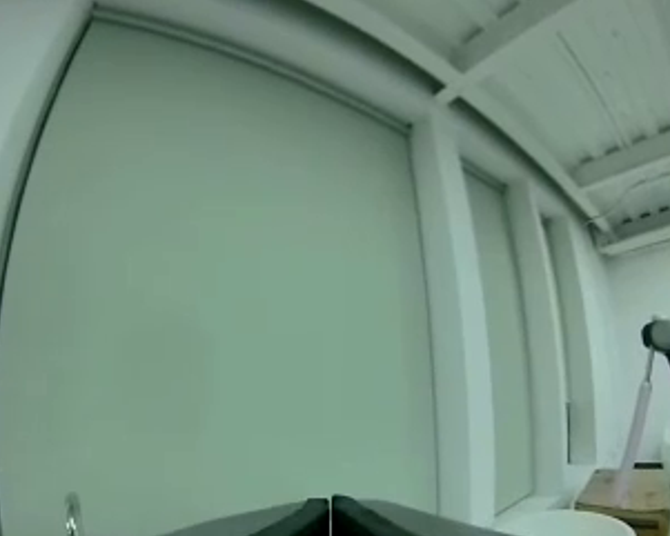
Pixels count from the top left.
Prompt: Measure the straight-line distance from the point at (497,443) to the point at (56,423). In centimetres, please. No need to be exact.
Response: 194

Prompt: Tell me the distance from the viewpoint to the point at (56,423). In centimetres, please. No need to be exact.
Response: 60

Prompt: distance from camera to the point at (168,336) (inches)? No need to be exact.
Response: 33

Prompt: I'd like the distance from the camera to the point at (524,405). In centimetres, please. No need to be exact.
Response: 183

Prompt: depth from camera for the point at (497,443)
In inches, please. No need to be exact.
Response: 62

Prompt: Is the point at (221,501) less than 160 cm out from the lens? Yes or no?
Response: yes

